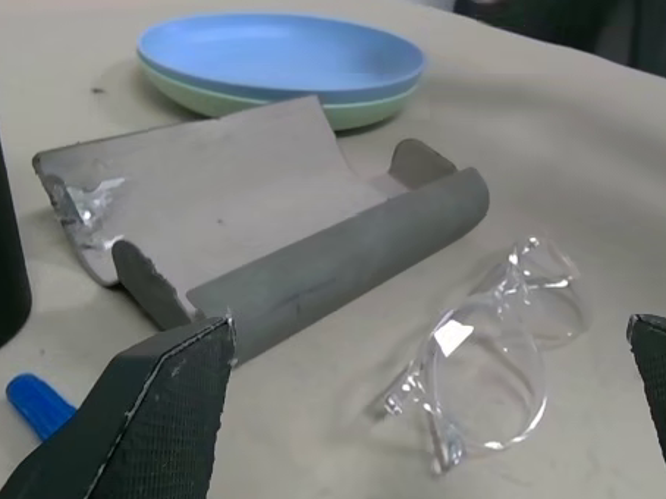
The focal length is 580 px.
Judge whether the spot at (477, 269) lies more than 51 centimeters away from the camera. -> nope
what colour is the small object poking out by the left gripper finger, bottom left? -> It's bright blue.
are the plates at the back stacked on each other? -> yes, they're stacked
Compared with the spot at (357, 128), is the spot at (493, 201) farther from the camera? -> nope
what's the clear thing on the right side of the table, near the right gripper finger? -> a pair of clear glasses
The spot at (660, 213) and the green plate @ (355, 109): distance? -> 17.0 centimeters
i need the depth for the green plate @ (355, 109) -> 31.8 centimeters
